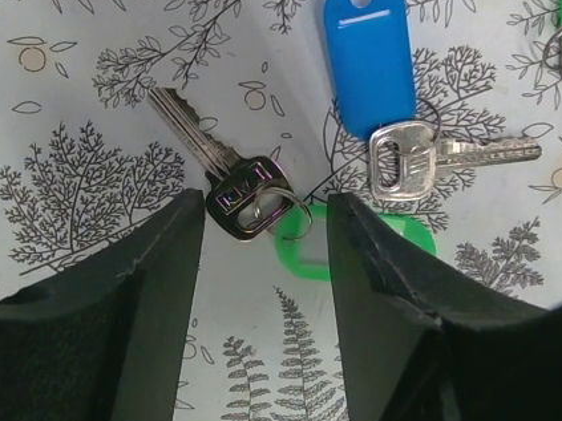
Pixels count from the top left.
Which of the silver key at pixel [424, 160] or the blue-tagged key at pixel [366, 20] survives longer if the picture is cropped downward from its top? the silver key
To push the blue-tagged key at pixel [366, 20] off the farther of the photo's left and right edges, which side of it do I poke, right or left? right
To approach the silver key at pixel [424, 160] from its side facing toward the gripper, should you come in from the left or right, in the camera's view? left
